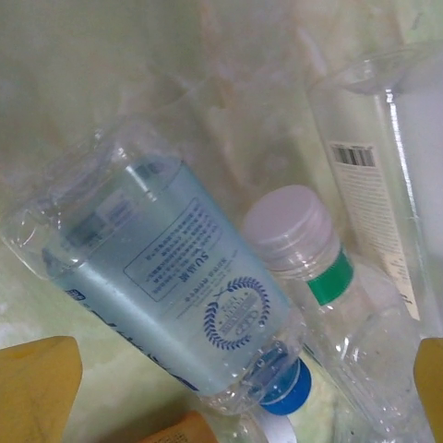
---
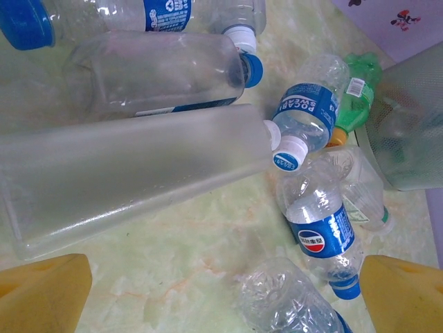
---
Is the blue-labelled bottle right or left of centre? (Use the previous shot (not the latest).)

left

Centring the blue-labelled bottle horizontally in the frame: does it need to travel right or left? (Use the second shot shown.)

left

